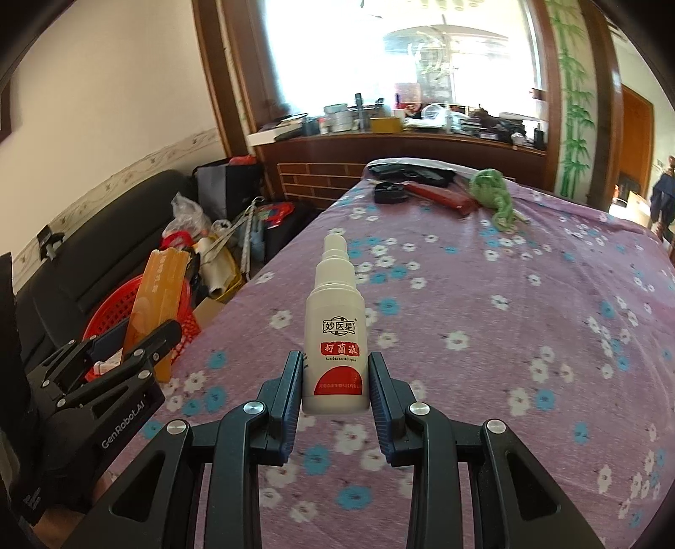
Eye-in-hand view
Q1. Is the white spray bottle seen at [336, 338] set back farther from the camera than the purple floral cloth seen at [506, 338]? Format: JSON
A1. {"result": false}

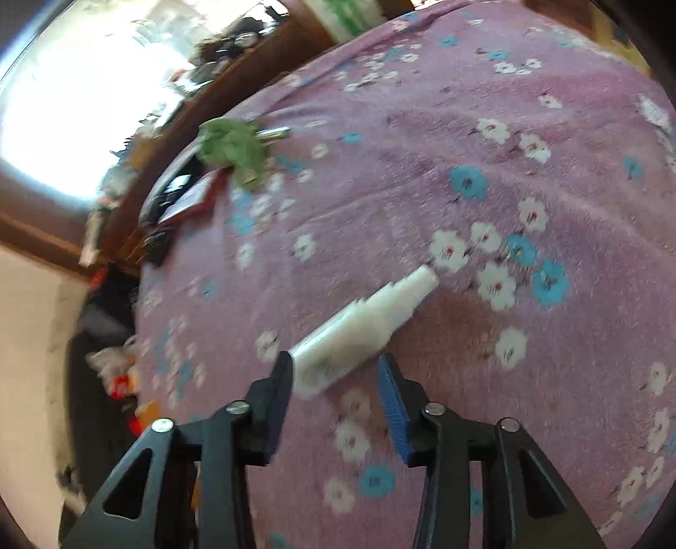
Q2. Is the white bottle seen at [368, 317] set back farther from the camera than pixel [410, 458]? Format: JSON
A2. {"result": true}

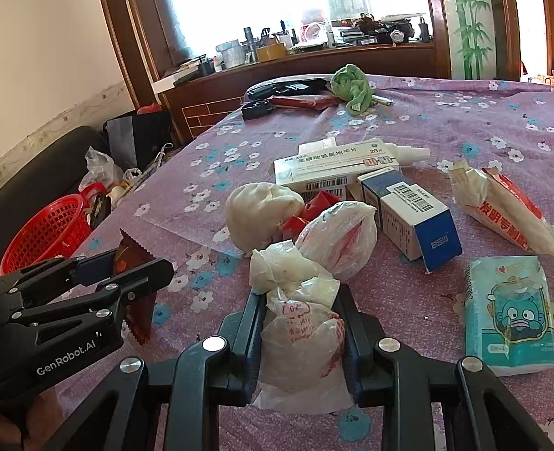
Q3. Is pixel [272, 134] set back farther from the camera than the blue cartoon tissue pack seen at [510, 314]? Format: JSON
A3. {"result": true}

